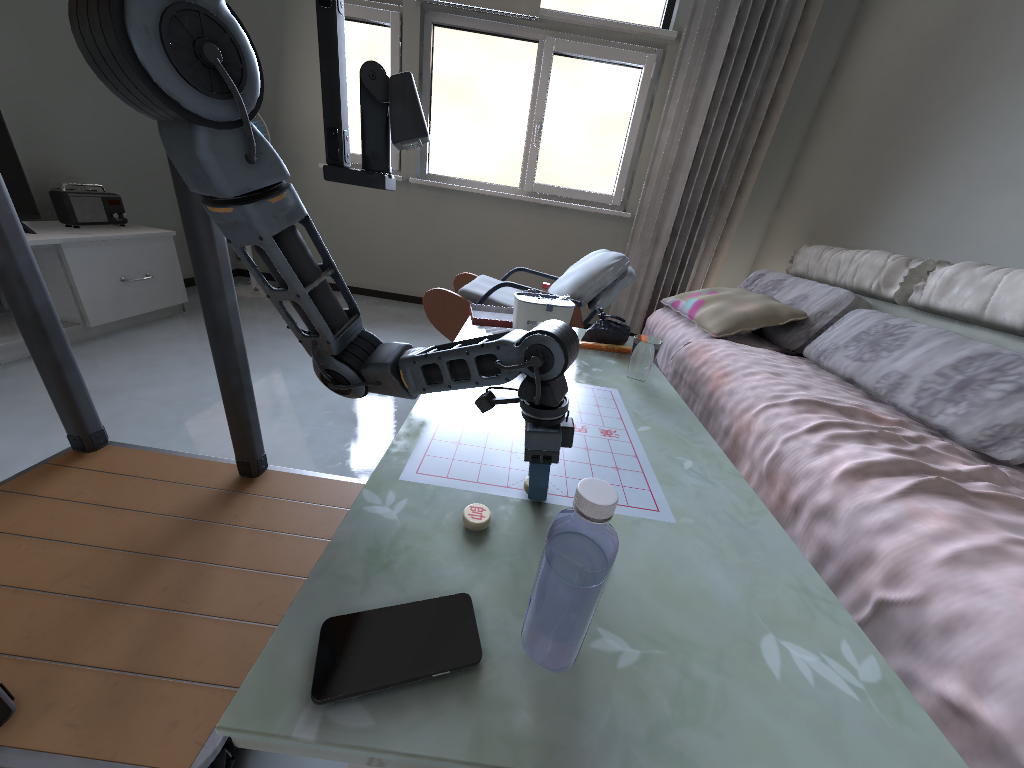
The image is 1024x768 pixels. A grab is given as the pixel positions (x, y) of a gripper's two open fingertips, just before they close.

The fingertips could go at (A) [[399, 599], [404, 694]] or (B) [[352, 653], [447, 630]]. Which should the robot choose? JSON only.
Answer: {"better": "A", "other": "too_narrow"}

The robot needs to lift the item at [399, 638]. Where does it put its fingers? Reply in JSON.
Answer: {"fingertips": [[400, 598], [402, 695]]}

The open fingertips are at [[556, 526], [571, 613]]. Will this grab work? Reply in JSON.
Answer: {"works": false, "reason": "misses"}

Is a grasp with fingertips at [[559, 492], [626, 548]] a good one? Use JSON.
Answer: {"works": true}

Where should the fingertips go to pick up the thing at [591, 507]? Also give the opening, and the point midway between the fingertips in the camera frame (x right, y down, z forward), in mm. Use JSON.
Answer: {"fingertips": [[558, 506], [621, 532]], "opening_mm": 55, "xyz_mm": [65, 114, 310]}

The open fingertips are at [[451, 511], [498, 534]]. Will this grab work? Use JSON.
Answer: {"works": true}

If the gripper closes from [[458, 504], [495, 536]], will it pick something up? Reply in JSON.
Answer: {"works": true}

